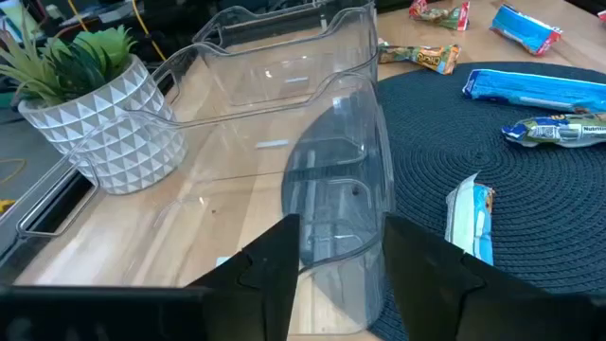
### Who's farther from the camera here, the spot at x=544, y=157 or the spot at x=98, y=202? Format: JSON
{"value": "spot at x=98, y=202"}

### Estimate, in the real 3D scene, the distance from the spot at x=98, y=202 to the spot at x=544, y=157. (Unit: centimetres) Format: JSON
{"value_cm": 49.0}

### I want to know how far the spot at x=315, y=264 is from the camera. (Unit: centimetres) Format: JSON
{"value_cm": 24.6}

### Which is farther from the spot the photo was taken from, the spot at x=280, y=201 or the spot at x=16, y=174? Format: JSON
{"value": "spot at x=16, y=174"}

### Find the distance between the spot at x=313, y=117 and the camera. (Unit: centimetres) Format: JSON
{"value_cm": 41.0}

